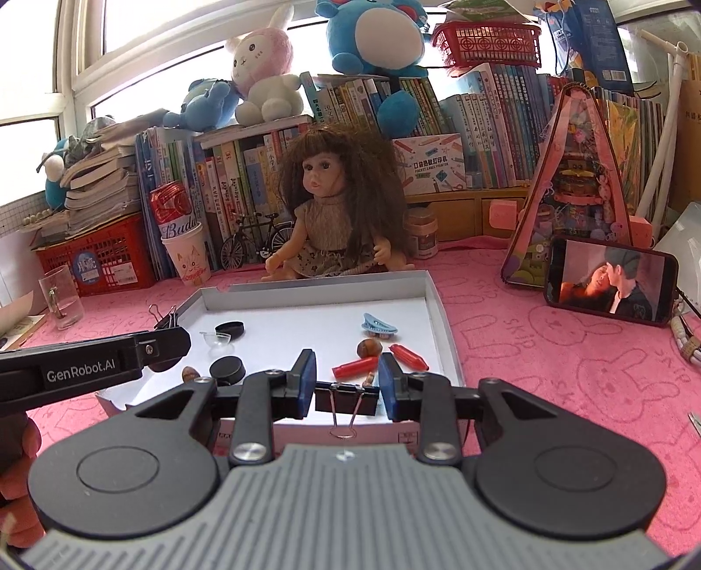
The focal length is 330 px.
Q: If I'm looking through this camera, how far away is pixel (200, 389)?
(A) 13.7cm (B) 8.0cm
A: (B) 8.0cm
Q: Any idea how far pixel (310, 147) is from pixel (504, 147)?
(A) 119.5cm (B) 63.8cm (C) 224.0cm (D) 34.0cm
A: (D) 34.0cm
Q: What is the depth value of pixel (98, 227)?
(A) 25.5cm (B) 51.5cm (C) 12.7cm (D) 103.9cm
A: (B) 51.5cm
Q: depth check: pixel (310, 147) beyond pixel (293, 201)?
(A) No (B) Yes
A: (A) No
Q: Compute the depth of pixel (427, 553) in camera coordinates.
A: 3.2cm
